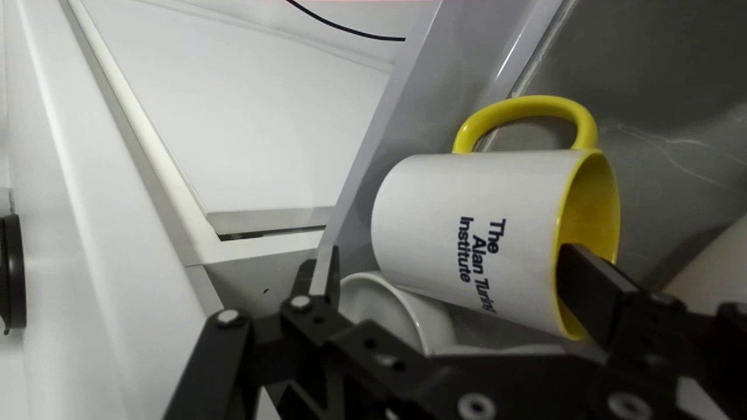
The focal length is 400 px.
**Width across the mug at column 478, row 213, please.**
4.6 in

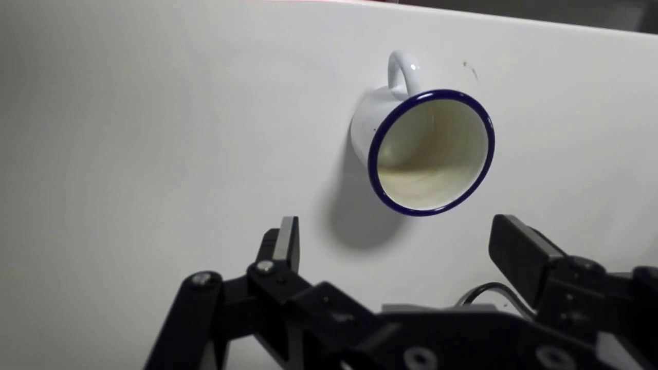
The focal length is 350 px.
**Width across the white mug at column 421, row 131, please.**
4.4 in

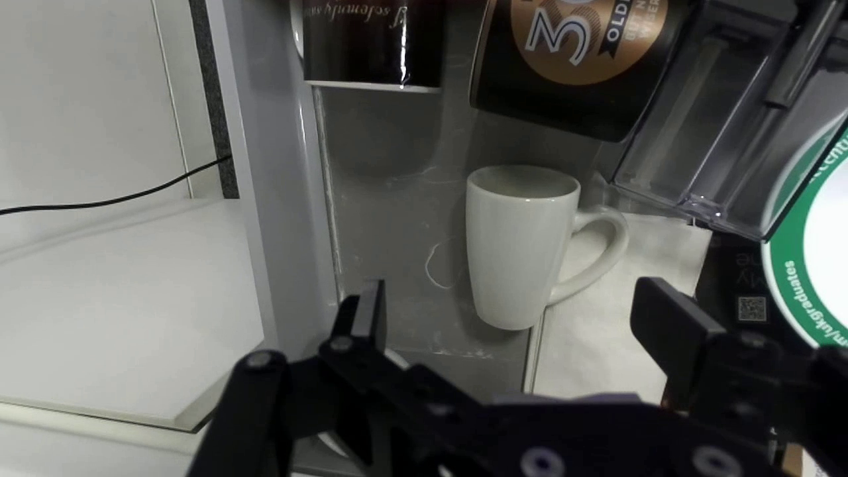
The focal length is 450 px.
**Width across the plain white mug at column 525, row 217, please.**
4.0 in

